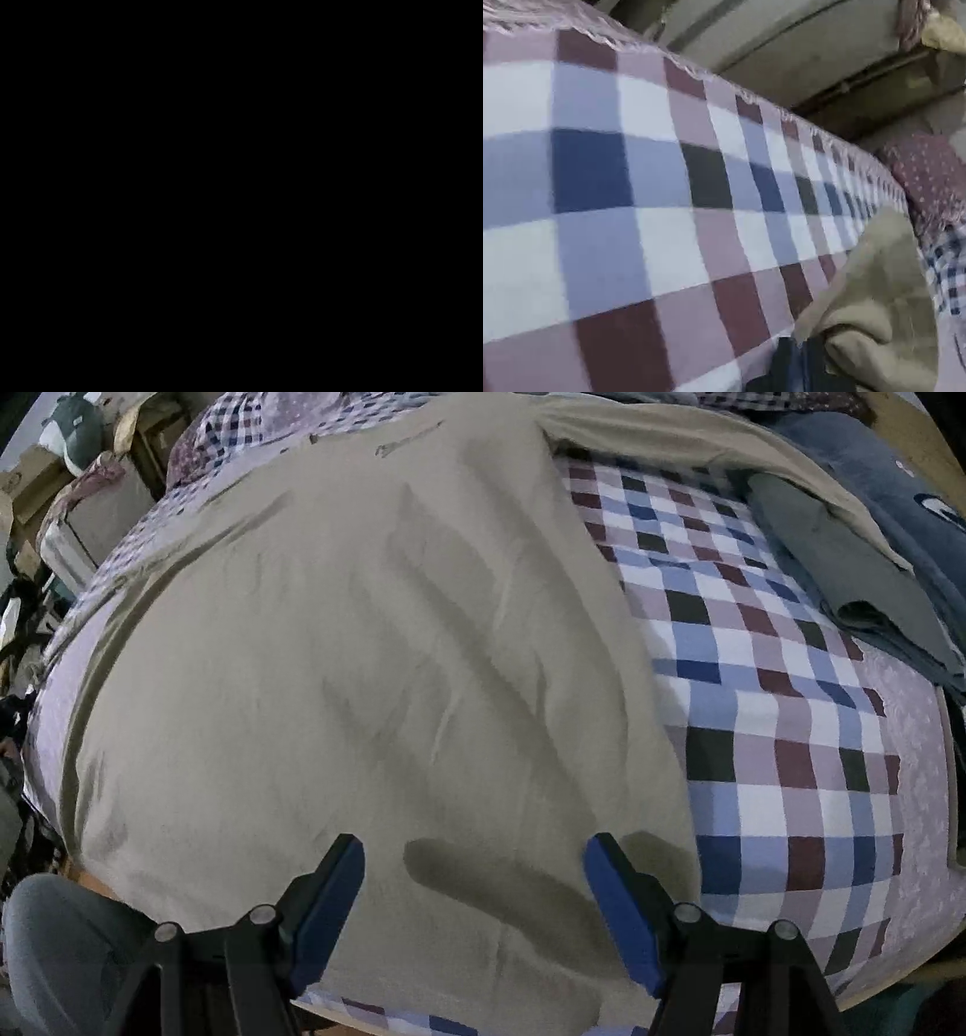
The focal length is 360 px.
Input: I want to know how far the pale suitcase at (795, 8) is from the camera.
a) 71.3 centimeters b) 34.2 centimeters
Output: a) 71.3 centimeters
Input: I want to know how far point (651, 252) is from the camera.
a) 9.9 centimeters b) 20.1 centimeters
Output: a) 9.9 centimeters
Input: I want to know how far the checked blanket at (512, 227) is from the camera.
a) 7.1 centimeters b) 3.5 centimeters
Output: a) 7.1 centimeters
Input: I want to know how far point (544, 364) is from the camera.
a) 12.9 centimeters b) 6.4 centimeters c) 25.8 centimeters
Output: b) 6.4 centimeters
